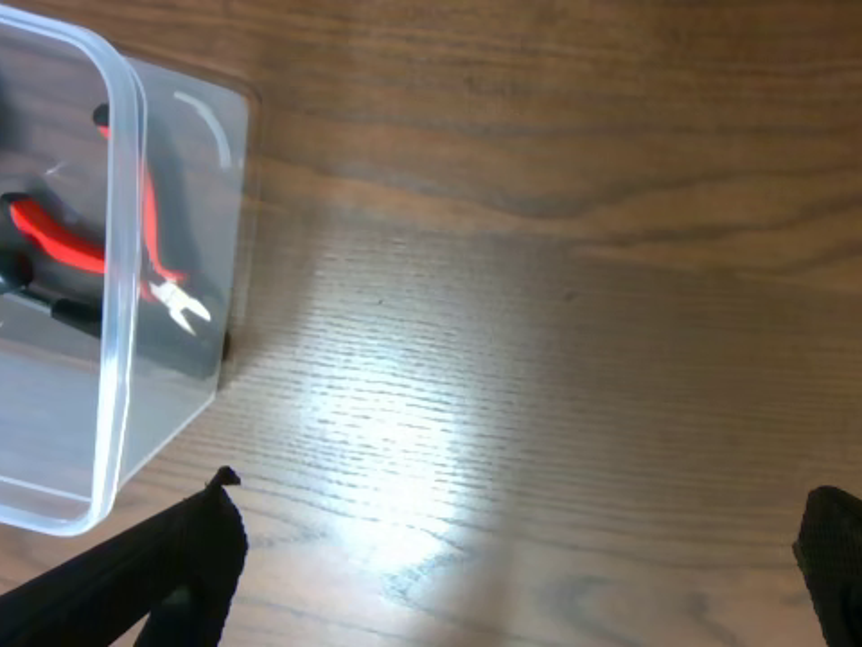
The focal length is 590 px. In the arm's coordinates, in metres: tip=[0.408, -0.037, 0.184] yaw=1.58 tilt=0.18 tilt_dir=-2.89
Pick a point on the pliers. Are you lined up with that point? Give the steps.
Pliers: pixel (76, 252)
Spot straight below the gripper: (535, 292)
Gap right in the picture ≈ -0.226 m
Gap up in the picture ≈ 0.018 m
Picture right, in the arm's axes = (cos(yaw), sin(yaw)) = (cos(1.58), sin(1.58)) = (-0.009, 1.000)
Picture up, in the arm's axes = (-sin(yaw), cos(yaw)) = (-1.000, -0.009)
Move = gap right × picture right + gap up × picture up = -0.226 × (-0.009, 1.000) + 0.018 × (-1.000, -0.009) = (-0.016, -0.226) m
New position = tip + move = (0.408, -0.037) + (-0.016, -0.226) = (0.392, -0.263) m
Length of the move = √((-0.016)² + (-0.226)²) = 0.227 m
Lined up (within 0.02 m)? 0.227 ≥ 0.02, so no
